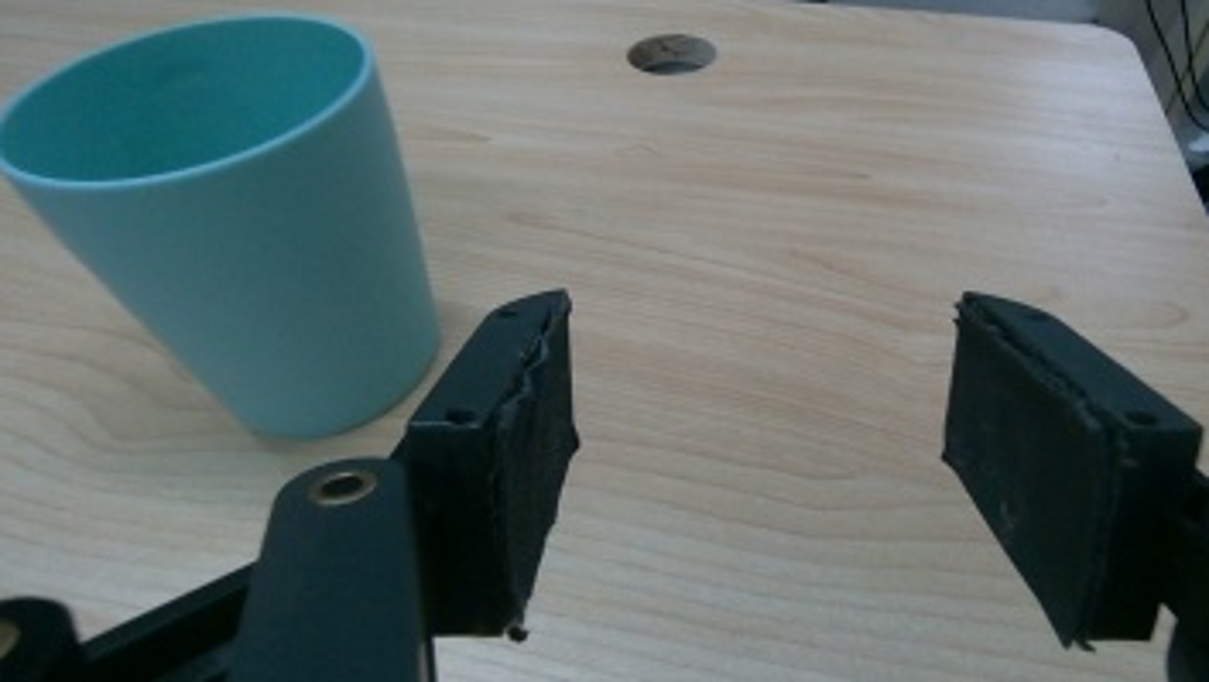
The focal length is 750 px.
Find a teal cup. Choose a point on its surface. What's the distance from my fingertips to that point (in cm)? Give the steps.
Where the fingertips would meet: at (756, 341), depth ≈ 11.2 cm
Teal cup: at (282, 207), depth ≈ 17.2 cm
Forward = object depth - fingertip depth = 17.2 - 11.2 = 6.0 cm
Right of the fingertips ≈ -10.5 cm
Down from the fingertips ≈ -2.7 cm
Distance = sqrt(forward^2 + right^2 + down^2) = sqrt(6.0^2 + (-10.5)^2 + (-2.7)^2) = 12.4 cm
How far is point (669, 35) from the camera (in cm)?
43.1
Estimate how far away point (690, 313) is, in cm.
26.5
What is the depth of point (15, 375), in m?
0.25
